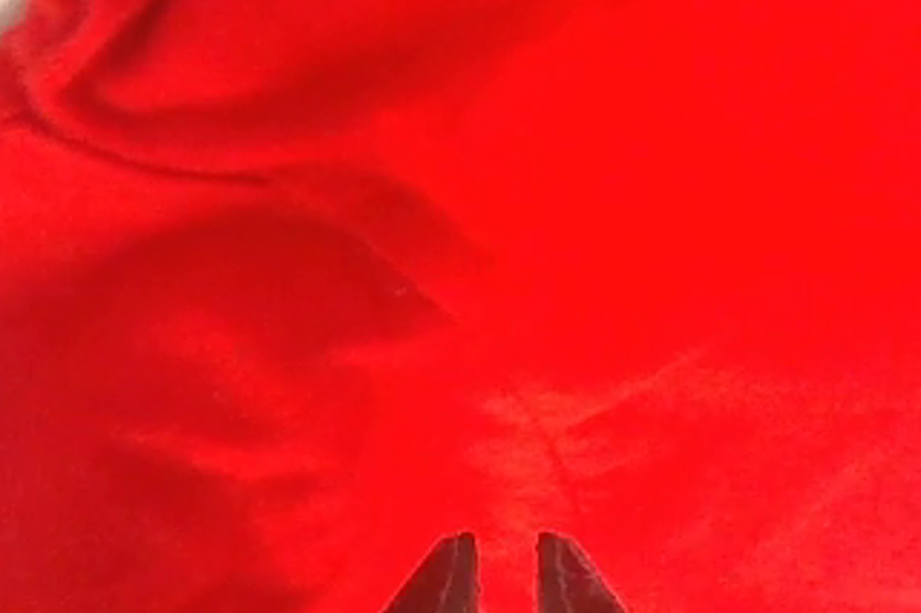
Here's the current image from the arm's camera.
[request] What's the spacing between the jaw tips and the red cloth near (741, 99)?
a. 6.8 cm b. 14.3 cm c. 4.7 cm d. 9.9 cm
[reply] a
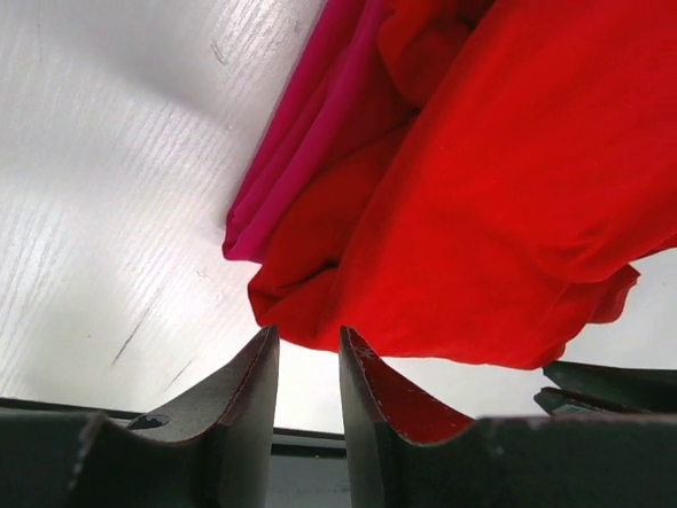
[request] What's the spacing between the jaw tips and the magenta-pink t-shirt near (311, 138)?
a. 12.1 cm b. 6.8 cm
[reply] b
